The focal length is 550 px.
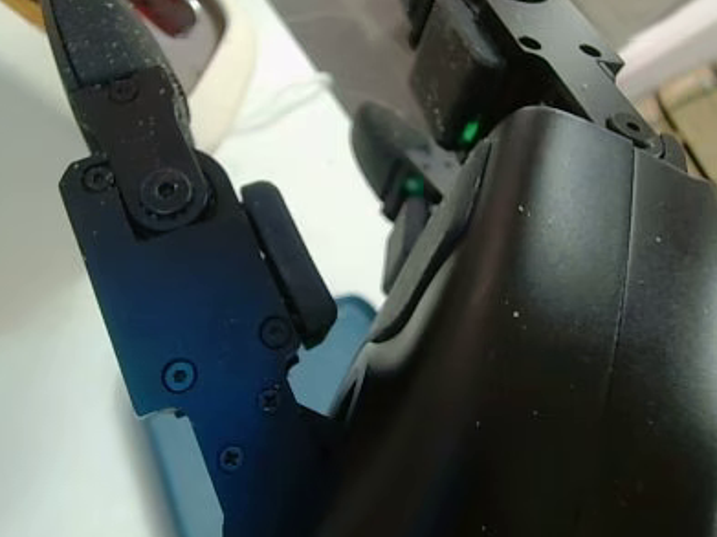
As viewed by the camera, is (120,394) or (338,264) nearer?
(120,394)

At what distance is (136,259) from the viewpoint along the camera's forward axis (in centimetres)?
7.4

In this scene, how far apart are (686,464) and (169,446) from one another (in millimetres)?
272

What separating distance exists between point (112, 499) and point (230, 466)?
228mm

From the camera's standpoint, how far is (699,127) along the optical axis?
3049 millimetres

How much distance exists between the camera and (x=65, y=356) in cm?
27.0

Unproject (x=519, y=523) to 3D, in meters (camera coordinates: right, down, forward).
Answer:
(0.015, 0.024, 0.054)

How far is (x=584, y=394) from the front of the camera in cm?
5.9

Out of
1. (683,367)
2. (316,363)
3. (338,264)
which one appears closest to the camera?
(683,367)

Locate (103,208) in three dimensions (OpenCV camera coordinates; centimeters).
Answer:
(-3.5, -0.8, 7.5)

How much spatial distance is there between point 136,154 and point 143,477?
241 mm

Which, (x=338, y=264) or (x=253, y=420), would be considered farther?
(x=338, y=264)

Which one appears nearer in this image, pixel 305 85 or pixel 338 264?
pixel 338 264

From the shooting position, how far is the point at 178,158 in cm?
7.8

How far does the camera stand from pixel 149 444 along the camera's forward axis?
0.931 feet

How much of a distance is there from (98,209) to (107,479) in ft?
0.748

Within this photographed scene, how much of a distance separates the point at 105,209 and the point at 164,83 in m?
0.022

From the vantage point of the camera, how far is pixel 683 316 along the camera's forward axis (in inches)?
2.57

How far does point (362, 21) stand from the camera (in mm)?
2938

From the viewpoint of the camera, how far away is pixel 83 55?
0.273 ft

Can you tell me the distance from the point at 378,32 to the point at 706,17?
1.790 meters

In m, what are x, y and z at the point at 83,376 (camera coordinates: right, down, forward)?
(-0.135, 0.053, 0.273)

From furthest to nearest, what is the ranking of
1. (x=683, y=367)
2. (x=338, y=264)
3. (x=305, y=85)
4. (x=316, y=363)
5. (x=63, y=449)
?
(x=305, y=85), (x=338, y=264), (x=316, y=363), (x=63, y=449), (x=683, y=367)
